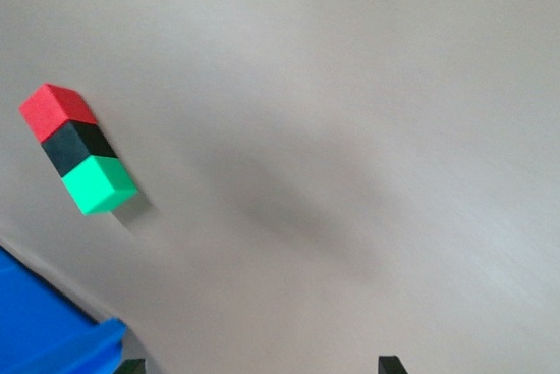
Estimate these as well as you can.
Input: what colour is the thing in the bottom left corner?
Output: It's bright blue.
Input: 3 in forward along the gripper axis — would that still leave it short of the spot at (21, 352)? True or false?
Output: True
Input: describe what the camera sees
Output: Three blocks, red, black and green, sit in a touching row at the upper left of a plain greyish surface. Something bright blue is partly in view at the lower left, and two dark tips, probably the gripper's, poke in at the bottom edge. The rest of the surface is empty apart from soft shadows.
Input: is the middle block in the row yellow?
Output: No, it's black.
